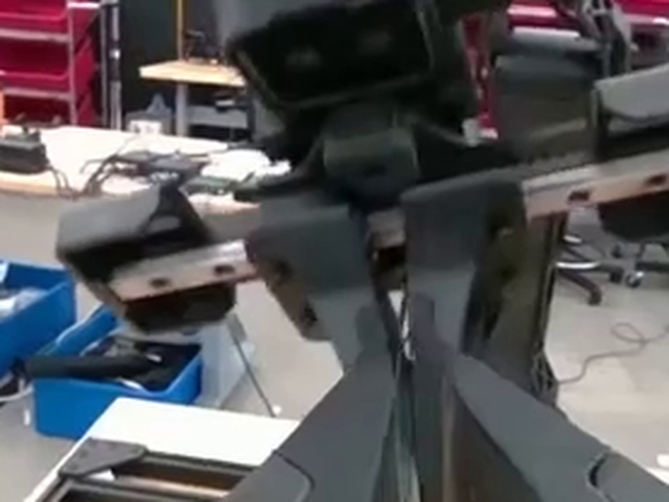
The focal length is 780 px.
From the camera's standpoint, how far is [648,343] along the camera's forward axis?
3149 millimetres

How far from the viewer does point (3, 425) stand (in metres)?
2.318

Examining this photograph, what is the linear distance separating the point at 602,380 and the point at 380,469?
2949 millimetres

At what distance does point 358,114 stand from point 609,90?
62mm

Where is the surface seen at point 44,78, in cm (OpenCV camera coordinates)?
(-163.8, -97.6, 445.6)

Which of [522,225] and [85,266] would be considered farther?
[85,266]

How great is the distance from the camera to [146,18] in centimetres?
457.0

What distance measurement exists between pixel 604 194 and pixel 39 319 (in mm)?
2669

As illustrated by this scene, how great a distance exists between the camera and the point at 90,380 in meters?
2.271

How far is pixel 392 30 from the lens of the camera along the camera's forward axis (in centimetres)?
18.0

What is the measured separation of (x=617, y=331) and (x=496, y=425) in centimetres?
338.3

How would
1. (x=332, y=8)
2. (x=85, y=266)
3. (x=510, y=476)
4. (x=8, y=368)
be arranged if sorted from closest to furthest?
(x=510, y=476), (x=332, y=8), (x=85, y=266), (x=8, y=368)

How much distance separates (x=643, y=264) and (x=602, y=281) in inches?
12.26

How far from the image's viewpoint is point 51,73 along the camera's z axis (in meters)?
4.471

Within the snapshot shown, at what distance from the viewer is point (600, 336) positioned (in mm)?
3176

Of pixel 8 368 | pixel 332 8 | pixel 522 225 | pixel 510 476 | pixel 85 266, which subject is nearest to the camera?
pixel 510 476

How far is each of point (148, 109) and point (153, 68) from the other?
30.2 centimetres

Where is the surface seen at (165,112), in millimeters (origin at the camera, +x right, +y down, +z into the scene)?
(-957, -787, 4469)

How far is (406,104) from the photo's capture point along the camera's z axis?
204mm

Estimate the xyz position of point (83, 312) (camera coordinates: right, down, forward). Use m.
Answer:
(-0.924, 0.228, 2.893)

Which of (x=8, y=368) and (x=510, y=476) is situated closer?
(x=510, y=476)

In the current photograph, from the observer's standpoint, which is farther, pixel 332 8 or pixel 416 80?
pixel 416 80

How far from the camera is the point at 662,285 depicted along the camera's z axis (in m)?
3.792
